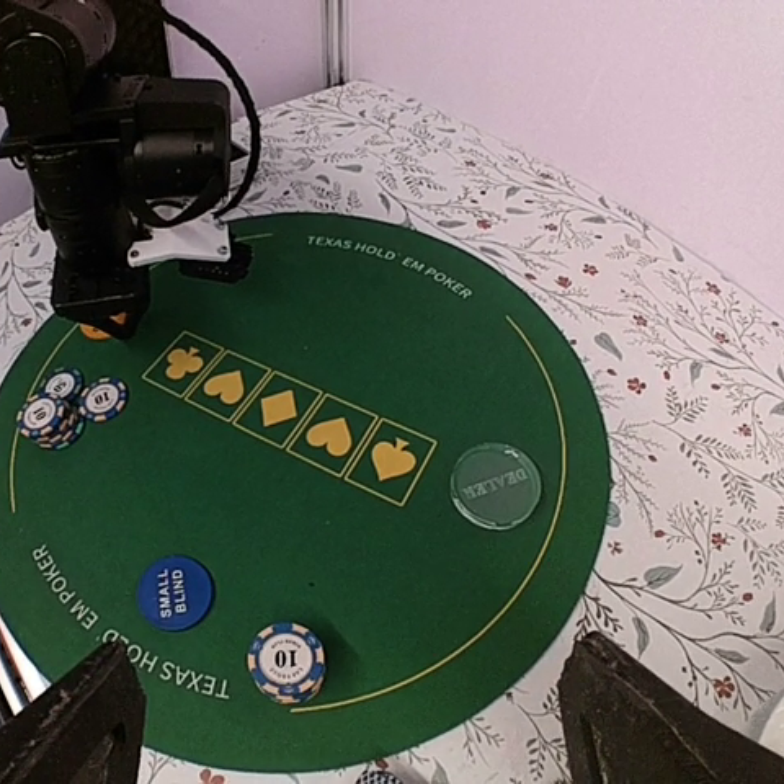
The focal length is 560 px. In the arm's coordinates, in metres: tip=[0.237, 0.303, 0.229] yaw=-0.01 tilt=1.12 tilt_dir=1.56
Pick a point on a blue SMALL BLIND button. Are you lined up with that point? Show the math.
Blue SMALL BLIND button: at (175, 593)
Spot straight below the gripper: (353, 737)
Offset right in the image: about -0.106 m
Offset up in the image: about 0.083 m
Image right, in the arm's axes = (cos(yaw), sin(yaw)) = (cos(-0.01), sin(-0.01)) = (1.000, -0.010)
Image up, in the arm's axes = (-sin(yaw), cos(yaw)) = (0.010, 1.000)
Move = offset right * image right + offset up * image up = -0.106 * (1.000, -0.010) + 0.083 * (0.010, 1.000) = (-0.105, 0.084) m
Goal = tip + move = (0.237, 0.303) + (-0.105, 0.084) = (0.132, 0.387) m
Length of the move = sqrt((-0.105)^2 + 0.084^2) = 0.134 m
Lined up (within 0.02 m)? 0.134 >= 0.02, so no
